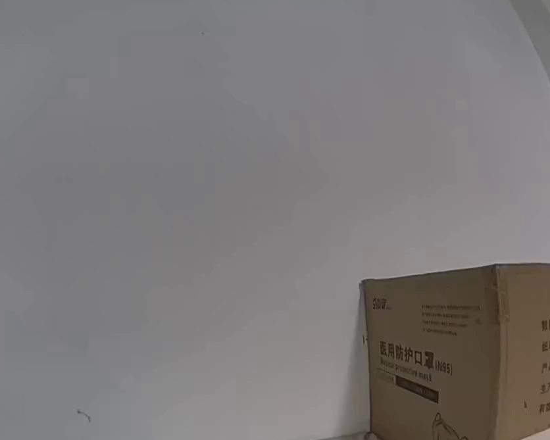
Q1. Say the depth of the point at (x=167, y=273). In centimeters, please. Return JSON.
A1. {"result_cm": 107.1}

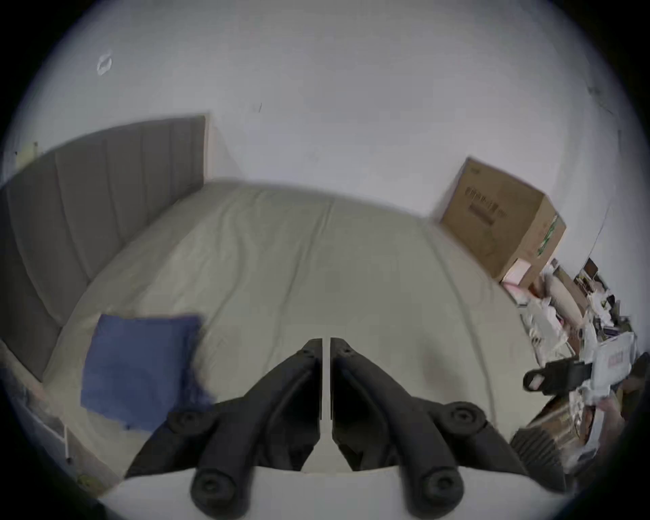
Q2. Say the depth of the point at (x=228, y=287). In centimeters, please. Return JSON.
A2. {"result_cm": 36.7}

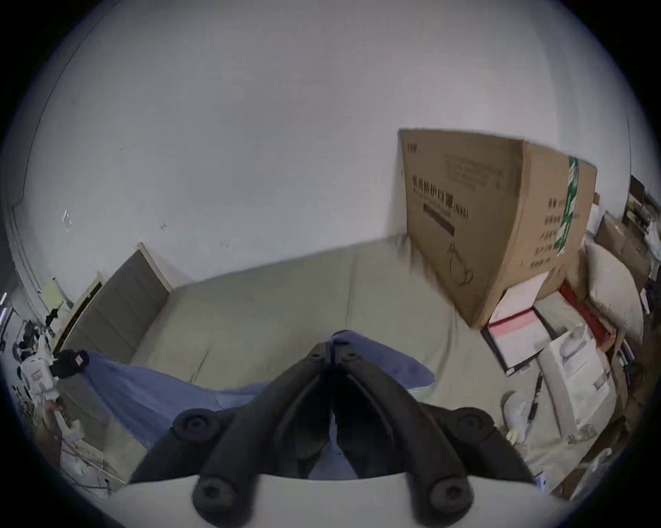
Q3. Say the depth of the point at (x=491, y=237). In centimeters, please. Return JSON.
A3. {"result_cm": 33.7}

